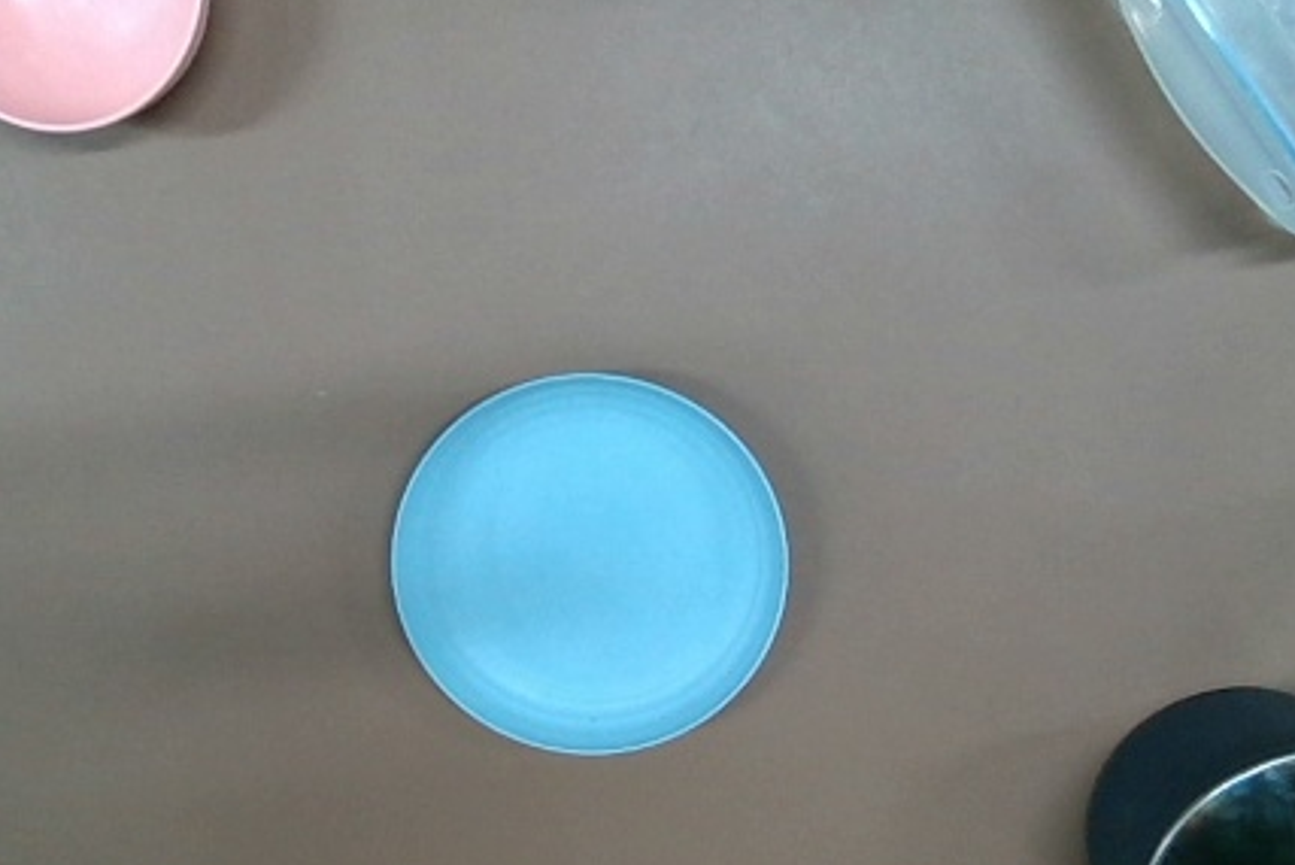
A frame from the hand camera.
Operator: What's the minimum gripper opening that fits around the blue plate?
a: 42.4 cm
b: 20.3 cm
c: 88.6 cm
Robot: b
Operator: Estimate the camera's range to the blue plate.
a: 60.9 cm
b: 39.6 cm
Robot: a
